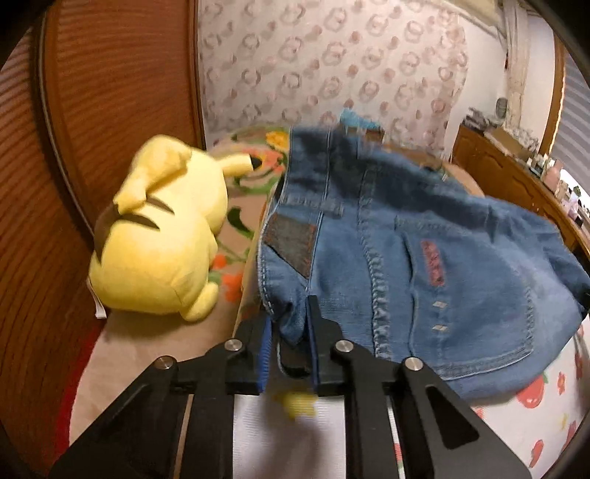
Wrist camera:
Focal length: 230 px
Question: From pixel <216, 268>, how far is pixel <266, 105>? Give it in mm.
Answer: approx. 1612 mm

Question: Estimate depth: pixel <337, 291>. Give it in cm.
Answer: approx. 14.4 cm

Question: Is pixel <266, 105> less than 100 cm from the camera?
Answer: no

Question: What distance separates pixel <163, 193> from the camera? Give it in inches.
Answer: approx. 13.7 in

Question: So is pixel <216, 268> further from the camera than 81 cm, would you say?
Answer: no

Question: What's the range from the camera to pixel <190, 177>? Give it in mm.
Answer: approx. 396 mm

